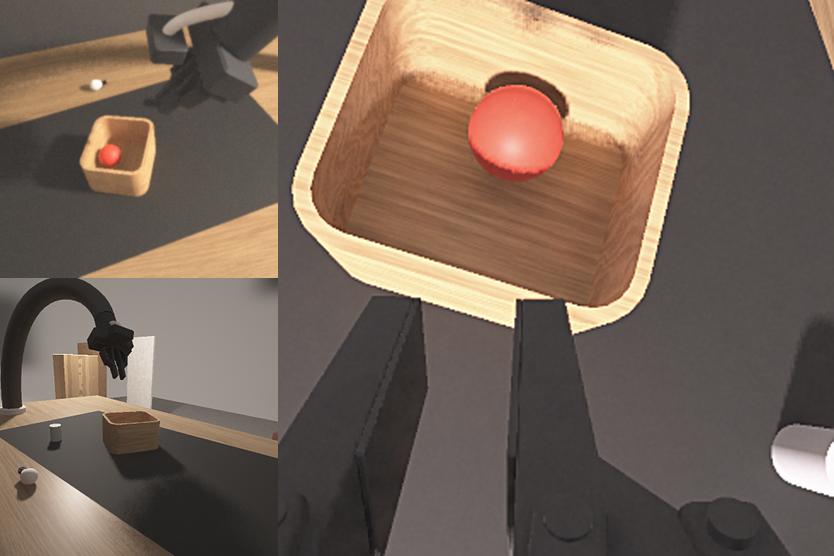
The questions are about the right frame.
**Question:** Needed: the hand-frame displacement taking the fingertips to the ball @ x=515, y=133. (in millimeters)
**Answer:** 3 millimeters to the right, 1 millimeter up and 151 millimeters forward.

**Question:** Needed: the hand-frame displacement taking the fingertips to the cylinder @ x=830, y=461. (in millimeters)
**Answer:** 132 millimeters to the right, 121 millimeters down and 89 millimeters forward.

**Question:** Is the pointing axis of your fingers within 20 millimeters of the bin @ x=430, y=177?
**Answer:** Nope

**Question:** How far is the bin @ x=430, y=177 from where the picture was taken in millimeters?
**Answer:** Estimated at 265 millimeters.

